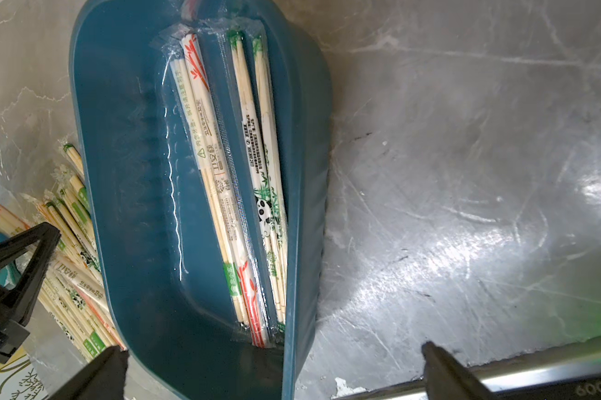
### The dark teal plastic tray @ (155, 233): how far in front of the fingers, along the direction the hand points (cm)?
~14.6 centimetres

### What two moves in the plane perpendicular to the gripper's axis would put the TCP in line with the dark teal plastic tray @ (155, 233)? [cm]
Left 8.9 centimetres; down 5.7 centimetres

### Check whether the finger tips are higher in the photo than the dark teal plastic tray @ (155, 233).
No

